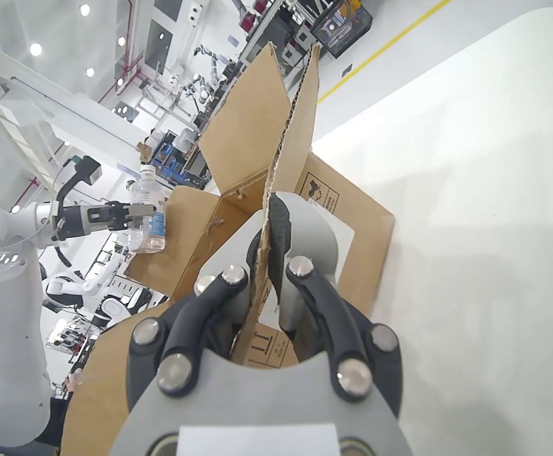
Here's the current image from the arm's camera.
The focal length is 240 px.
The z-distance from the camera to the point at (181, 51) is 5.7 m.
The 3D distance between the point at (375, 34) and the point at (425, 34) comes to 0.8 m.
Along the camera's viewing axis, the point at (425, 34) is 1.4 m out.
Between the point at (189, 4) and the point at (185, 56), the one more in the foreground is the point at (189, 4).
The scene depth at the point at (454, 145) is 0.3 m.
The real-world distance between the point at (454, 145) and the point at (181, 51) is approximately 7.6 m.
In this photo, of the point at (375, 34) and the point at (423, 68), the one closer to the camera is the point at (423, 68).
Going straight from the point at (189, 4) to the point at (423, 68) covers 6.4 m.
